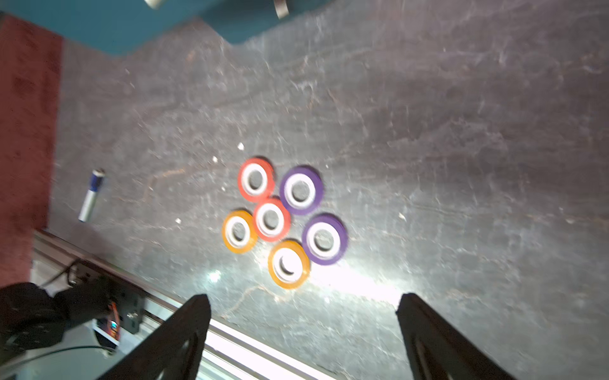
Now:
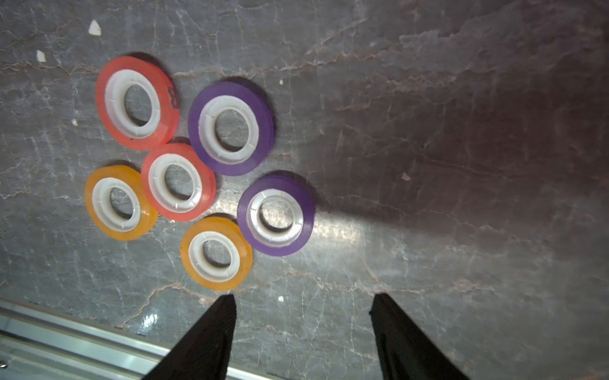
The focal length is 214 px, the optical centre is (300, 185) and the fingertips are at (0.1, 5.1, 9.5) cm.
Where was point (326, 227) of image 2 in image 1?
[354, 248]
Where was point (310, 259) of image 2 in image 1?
[345, 270]
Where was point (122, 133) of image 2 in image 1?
[246, 193]
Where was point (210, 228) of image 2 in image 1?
[286, 246]
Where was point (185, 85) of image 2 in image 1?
[279, 169]
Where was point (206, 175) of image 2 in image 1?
[286, 215]
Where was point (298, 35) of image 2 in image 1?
[335, 144]
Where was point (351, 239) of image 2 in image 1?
[371, 257]
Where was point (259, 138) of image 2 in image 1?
[315, 195]
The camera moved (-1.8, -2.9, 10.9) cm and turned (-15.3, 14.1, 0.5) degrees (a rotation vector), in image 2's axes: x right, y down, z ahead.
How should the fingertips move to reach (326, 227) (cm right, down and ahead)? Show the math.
In image 1: (354, 248)
Lens distortion: small, but non-square pixels can throw off triangulation
Depth: about 15.0 cm
Right of the camera: about 1.8 cm
Down from the camera: about 2.7 cm
From the fingertips = (right, down, depth) - fingertips = (1.8, 2.7, 15.0) - (0.1, 5.1, 9.5) = (1.7, -2.4, 5.5) cm
Is that point where the fingertips would close? no
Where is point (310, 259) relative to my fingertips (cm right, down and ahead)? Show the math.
In image 1: (345, 270)
Lens distortion: small
Corrected for the turn = (345, 270) rotated by (15.3, -14.1, -0.5) degrees = (291, 207)
Parallax in y = 207 - 259 = -52 px
Pixels from centre = 207 - 185 = 22 px
Depth = (focal length * move down - pixels from centre * move ahead) / parallax = (214 * (-2.9) - 22 * 10.9) / (-52) = (-620.6 - 239.8) / (-52) = -860.4 / (-52) = 16.5 cm
Right of the camera: about 0.8 cm
Down from the camera: about 5.4 cm
From the fingertips = (right, down, depth) - fingertips = (0.8, 5.4, 16.5) - (0.1, 5.1, 9.5) = (0.7, 0.3, 7.0) cm
Is that point where the fingertips would close? no
